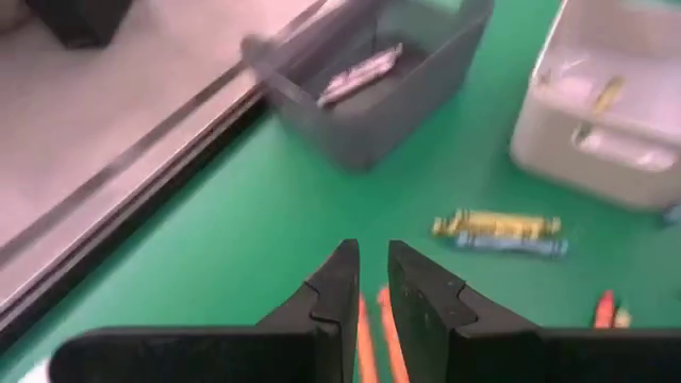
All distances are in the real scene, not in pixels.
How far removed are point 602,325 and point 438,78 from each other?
218 mm

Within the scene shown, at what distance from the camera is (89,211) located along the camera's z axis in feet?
4.371

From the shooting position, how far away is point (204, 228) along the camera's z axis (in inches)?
11.56

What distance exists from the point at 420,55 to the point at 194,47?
1852mm

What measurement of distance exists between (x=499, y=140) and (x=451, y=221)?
3.91 inches

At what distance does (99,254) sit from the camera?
11.11 inches

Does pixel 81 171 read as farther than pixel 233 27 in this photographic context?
No

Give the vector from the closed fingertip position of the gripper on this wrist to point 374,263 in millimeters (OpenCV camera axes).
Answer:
(13, 34, 155)

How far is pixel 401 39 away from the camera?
1.254 feet

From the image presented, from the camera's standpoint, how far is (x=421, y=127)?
0.329 m

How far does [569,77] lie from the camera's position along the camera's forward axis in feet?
1.107

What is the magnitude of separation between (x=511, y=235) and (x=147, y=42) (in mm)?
2255

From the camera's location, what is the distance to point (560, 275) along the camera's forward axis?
0.809 ft

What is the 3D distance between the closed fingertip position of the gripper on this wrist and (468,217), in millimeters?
182

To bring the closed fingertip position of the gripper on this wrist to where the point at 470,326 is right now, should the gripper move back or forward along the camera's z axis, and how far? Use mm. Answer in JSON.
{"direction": "back", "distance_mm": 52}

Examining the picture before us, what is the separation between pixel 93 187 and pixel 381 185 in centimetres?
152.0

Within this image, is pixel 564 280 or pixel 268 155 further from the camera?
pixel 268 155

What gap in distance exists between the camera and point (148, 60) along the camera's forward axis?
1836 mm

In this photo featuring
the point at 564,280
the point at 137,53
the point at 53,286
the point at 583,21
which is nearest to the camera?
the point at 564,280

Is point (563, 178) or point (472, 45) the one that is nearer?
point (563, 178)

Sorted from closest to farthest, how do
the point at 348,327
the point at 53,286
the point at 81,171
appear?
the point at 348,327
the point at 53,286
the point at 81,171

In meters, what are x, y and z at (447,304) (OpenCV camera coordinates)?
(0.020, 0.021, 0.065)

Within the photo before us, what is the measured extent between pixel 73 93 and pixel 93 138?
0.396 meters

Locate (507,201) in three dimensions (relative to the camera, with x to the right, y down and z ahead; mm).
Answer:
(134, 6, 280)

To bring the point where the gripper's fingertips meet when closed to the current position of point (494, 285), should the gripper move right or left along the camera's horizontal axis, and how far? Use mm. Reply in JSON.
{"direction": "right", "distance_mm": 99}

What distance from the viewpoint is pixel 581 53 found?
352 millimetres

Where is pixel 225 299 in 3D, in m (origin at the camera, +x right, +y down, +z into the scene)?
(-0.090, 0.080, 0.261)
